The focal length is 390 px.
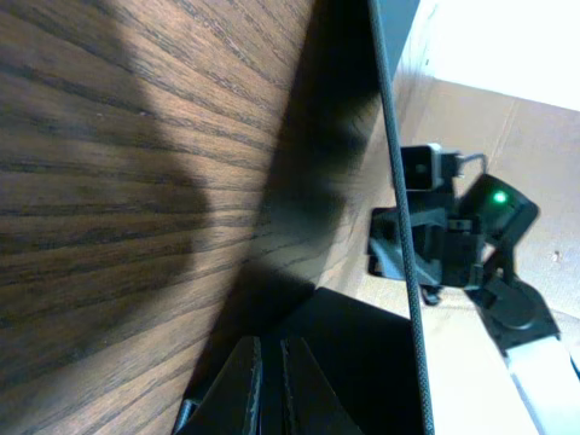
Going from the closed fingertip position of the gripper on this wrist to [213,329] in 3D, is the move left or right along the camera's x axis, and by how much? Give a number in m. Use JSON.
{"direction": "left", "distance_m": 0.022}

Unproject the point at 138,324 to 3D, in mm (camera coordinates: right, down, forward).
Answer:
(-35, 25, 89)

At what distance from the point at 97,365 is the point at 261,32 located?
0.280 feet

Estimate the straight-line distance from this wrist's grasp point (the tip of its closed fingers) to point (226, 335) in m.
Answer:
0.061

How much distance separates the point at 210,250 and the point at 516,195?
38.5cm

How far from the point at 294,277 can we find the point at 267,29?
0.153 meters

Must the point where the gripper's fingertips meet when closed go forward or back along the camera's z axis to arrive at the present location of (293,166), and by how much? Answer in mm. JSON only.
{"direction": "forward", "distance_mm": 61}

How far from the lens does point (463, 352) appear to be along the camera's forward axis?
0.926 metres

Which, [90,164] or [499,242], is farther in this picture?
[499,242]

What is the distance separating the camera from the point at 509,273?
0.410 m

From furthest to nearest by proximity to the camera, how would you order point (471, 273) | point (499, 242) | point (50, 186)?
point (499, 242) > point (471, 273) > point (50, 186)

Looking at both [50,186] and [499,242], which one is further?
[499,242]

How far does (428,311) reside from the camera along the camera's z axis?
94.6cm

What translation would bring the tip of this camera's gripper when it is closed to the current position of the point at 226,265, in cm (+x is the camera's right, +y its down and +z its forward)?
(-1.6, -1.8, 3.2)

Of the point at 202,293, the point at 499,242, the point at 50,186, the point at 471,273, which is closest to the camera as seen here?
the point at 50,186

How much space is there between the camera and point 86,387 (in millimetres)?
78

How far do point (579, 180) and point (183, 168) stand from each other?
989 millimetres

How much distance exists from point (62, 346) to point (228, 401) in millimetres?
32

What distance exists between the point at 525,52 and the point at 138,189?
2.555ft

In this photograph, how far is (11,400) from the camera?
0.061 metres

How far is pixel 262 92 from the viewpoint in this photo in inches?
4.30

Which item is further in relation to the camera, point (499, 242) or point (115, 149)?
point (499, 242)

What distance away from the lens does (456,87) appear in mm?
904

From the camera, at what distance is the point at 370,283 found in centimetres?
90.0

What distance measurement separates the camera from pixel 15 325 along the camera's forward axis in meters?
0.057

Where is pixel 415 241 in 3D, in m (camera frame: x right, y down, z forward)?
(0.107, 0.020, 0.342)

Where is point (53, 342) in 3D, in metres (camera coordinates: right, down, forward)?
(-0.041, 0.021, 0.065)
